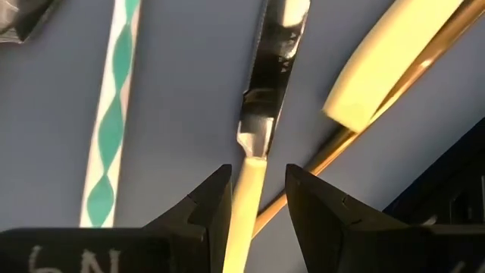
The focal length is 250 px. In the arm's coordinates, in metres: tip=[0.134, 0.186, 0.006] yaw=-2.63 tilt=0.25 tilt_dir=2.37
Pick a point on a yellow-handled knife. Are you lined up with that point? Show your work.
Yellow-handled knife: pixel (254, 164)
Where the gripper would land: (264, 175)
Error right in the image ≈ -0.006 m
Error up in the image ≈ 0.007 m
Image right, in the arm's axes = (cos(yaw), sin(yaw)) = (cos(-2.63), sin(-2.63)) = (-0.872, -0.490)
Image up, in the arm's axes = (-sin(yaw), cos(yaw)) = (0.490, -0.872)
Move = error right × image right + error up × image up = -0.006 × (-0.872, -0.490) + 0.007 × (0.490, -0.872) = (0.009, -0.003) m
Goal = tip + move = (0.134, 0.186) + (0.009, -0.003) = (0.143, 0.183) m
Length of the move = √(0.009² + (-0.003)²) = 0.009 m
Lined up (within 0.02 m)? 0.009 < 0.02, so yes
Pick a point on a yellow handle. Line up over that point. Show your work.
Yellow handle: pixel (390, 61)
Where the gripper would land: (264, 175)
Error right in the image ≈ 0.042 m
Error up in the image ≈ 0.050 m
Image right, in the arm's axes = (cos(yaw), sin(yaw)) = (cos(-2.63), sin(-2.63)) = (-0.872, -0.490)
Image up, in the arm's axes = (-sin(yaw), cos(yaw)) = (0.490, -0.872)
Move = error right × image right + error up × image up = 0.042 × (-0.872, -0.490) + 0.050 × (0.490, -0.872) = (-0.012, -0.064) m
Goal = tip + move = (0.134, 0.186) + (-0.012, -0.064) = (0.122, 0.122) m
Length of the move = √((-0.012)² + (-0.064)²) = 0.065 m
Lined up already (within 0.02 m)? 0.065 ≥ 0.02, so no
